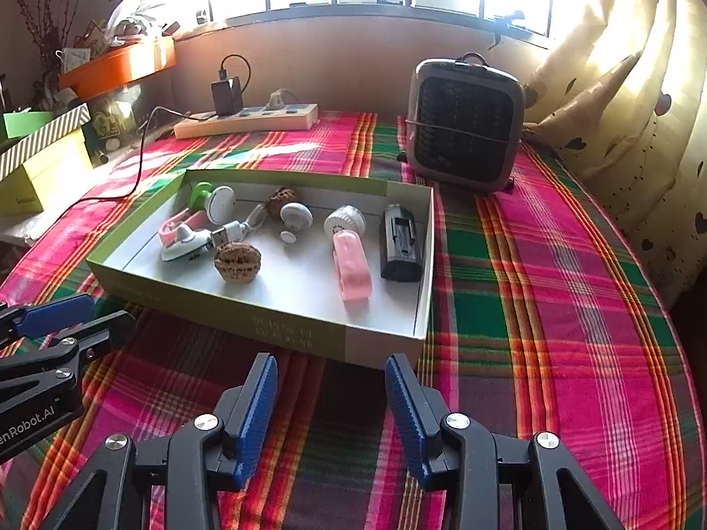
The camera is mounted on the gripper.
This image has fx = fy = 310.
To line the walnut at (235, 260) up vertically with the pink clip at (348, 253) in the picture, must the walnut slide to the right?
Yes
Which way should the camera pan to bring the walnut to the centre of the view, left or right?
Left
